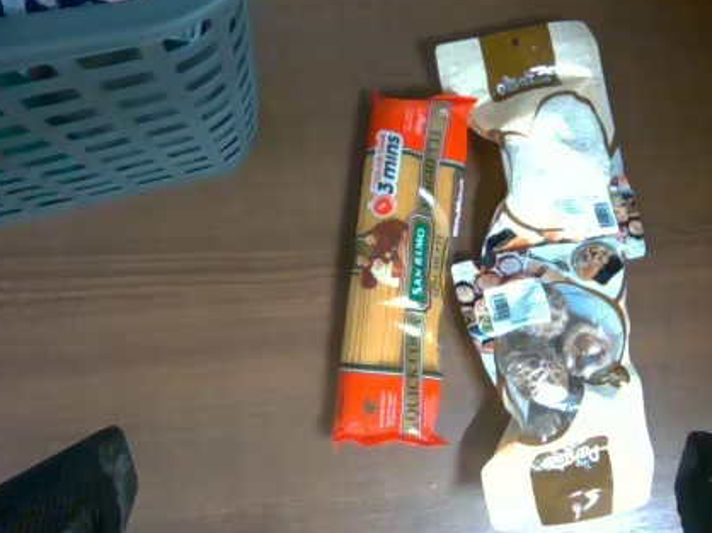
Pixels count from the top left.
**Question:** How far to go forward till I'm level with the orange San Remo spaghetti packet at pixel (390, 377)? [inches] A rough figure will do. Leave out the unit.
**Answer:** 11

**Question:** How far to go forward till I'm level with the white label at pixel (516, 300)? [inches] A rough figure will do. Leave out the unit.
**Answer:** 13

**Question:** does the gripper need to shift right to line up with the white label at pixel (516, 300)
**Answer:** Yes

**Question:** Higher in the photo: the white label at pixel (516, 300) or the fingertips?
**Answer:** The white label at pixel (516, 300)

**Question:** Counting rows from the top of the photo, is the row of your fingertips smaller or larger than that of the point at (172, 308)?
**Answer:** Larger

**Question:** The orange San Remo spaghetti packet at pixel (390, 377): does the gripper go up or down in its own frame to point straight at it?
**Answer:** down

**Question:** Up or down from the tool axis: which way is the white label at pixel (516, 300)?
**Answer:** down

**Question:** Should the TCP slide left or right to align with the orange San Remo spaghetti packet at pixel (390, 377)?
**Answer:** left

